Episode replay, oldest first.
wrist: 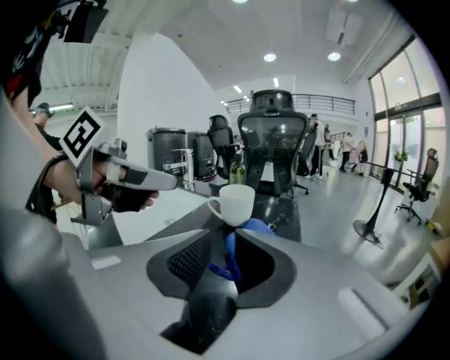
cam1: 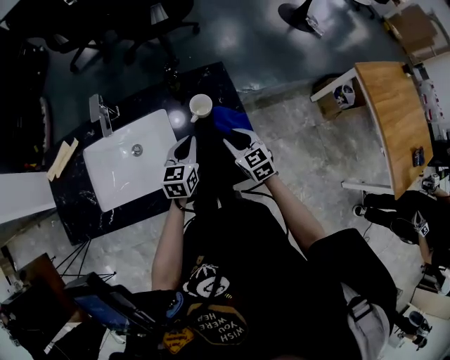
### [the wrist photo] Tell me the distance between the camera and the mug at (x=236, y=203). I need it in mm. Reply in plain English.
The range from the camera to the mug at (x=236, y=203) is 211 mm.

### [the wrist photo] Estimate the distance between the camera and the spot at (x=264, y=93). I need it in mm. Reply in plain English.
The camera sees the spot at (x=264, y=93) at a depth of 576 mm.

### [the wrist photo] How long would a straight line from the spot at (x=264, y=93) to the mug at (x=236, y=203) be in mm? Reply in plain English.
The vector from the spot at (x=264, y=93) to the mug at (x=236, y=203) has a length of 762 mm.

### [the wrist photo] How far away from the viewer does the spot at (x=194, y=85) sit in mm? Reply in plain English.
From where the picture was taken, the spot at (x=194, y=85) is about 2154 mm away.

